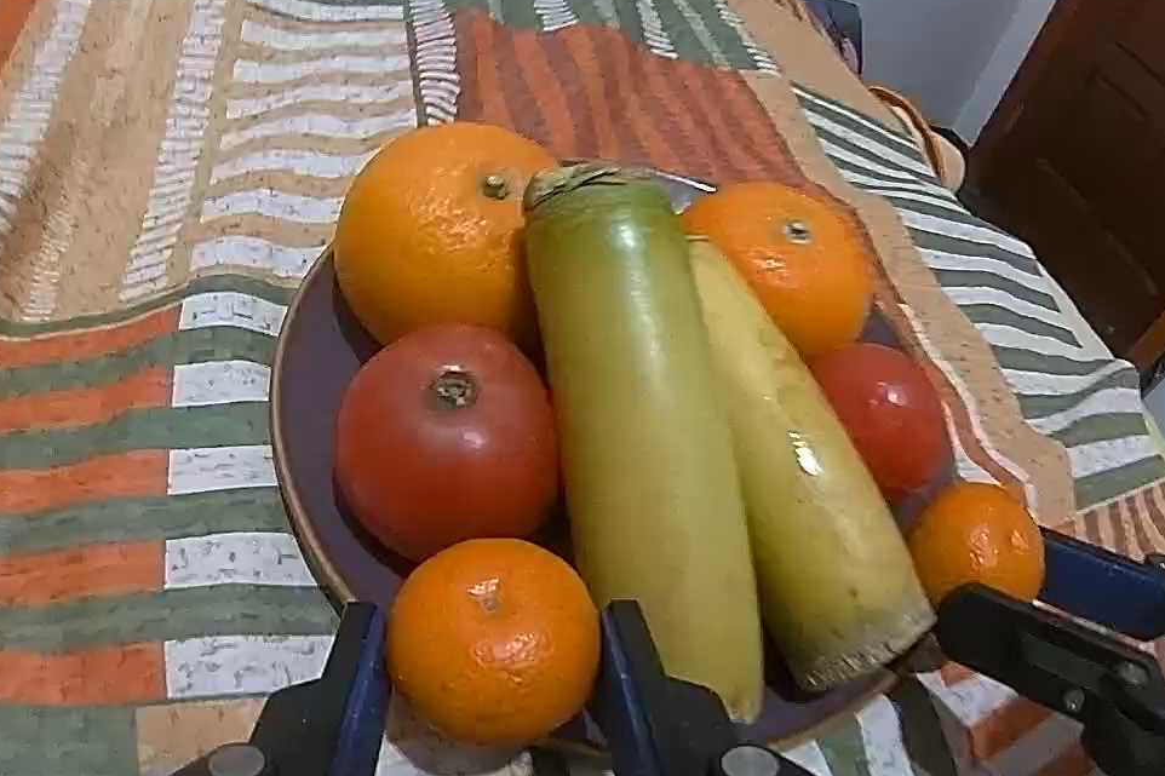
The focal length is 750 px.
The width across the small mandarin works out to 1.3 inches.
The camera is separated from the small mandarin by 4.1 inches.
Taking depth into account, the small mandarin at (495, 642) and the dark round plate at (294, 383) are 3.8 inches apart.
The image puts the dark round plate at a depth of 6.9 inches.
